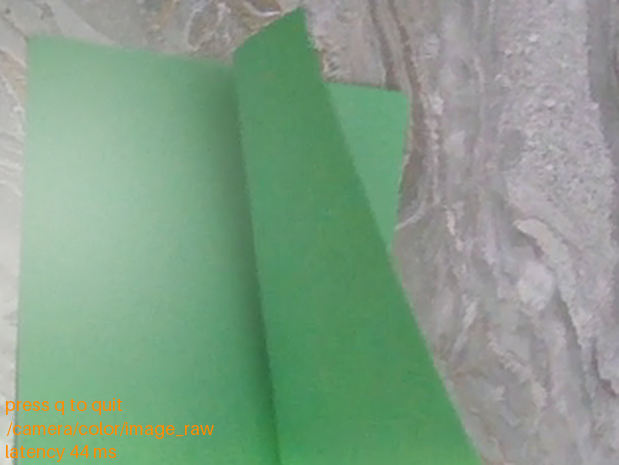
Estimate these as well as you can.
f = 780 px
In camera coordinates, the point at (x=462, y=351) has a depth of nine inches.
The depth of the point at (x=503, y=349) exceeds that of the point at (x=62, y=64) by five inches.
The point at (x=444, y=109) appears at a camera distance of eight inches.
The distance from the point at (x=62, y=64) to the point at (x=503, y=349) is seven inches.
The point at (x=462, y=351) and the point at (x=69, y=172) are five inches apart.
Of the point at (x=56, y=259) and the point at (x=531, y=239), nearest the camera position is the point at (x=56, y=259).
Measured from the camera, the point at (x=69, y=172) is five inches away.
